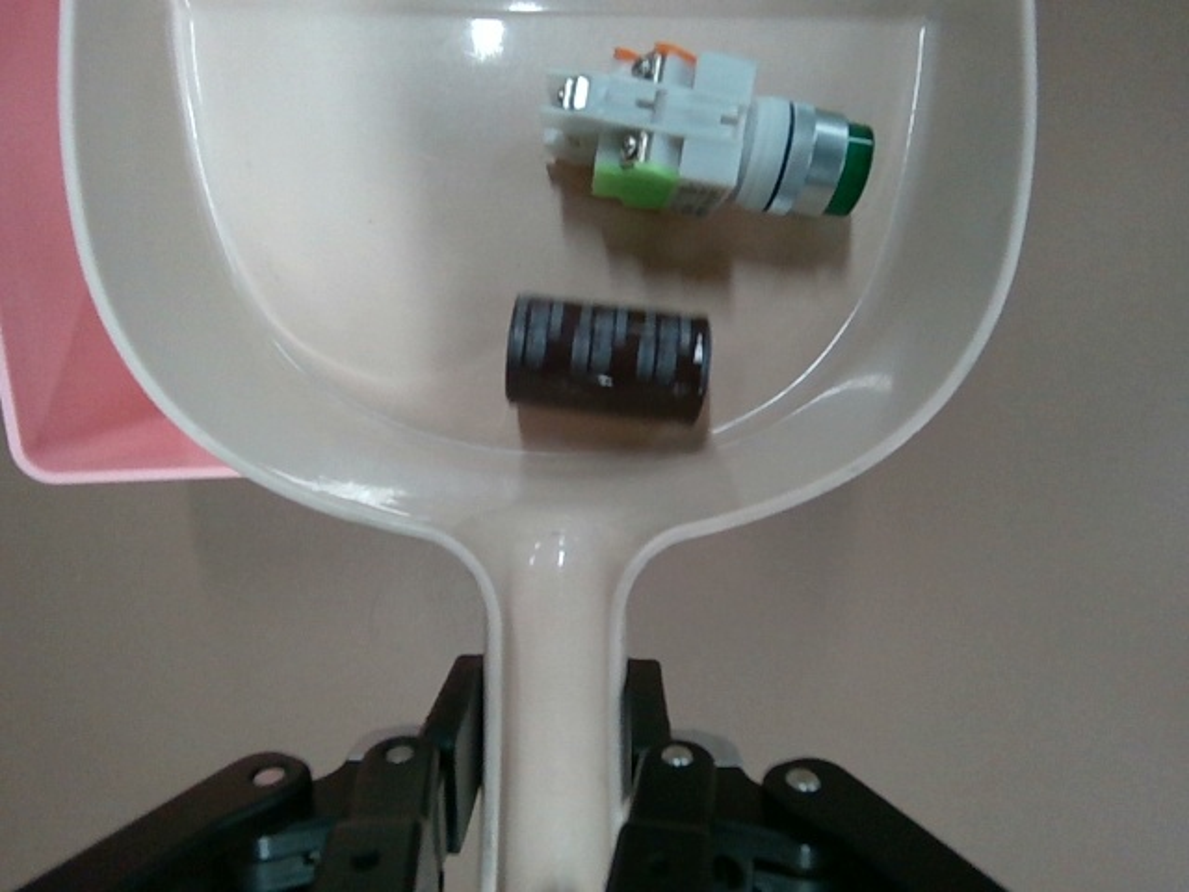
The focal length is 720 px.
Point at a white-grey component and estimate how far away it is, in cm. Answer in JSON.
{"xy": [706, 151], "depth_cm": 16.3}
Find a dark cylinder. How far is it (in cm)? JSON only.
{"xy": [608, 359], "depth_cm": 16.6}
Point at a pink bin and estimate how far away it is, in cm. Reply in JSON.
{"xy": [47, 372], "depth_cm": 28.2}
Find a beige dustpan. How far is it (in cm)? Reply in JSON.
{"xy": [374, 279], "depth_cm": 17.6}
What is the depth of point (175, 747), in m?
0.40
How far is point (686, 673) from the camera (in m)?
0.41
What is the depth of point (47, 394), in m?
0.28
